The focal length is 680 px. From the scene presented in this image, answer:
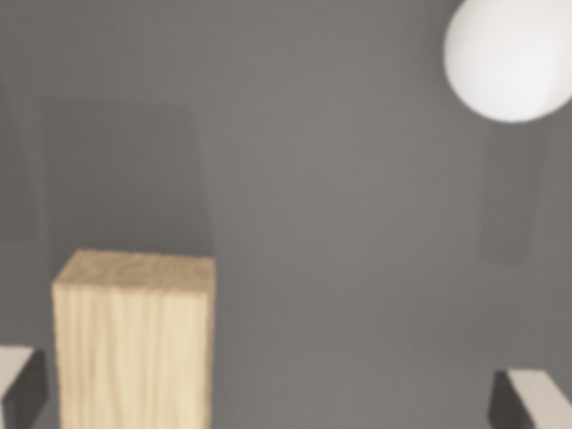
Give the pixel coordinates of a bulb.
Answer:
(554, 31)

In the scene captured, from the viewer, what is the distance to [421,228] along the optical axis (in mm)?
143

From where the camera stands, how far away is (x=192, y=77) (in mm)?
133

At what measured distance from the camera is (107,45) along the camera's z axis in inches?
5.16

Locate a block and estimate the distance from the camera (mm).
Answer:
(135,395), 136 mm

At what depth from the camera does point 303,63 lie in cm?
13.2

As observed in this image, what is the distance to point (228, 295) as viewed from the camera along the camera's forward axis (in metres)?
0.15
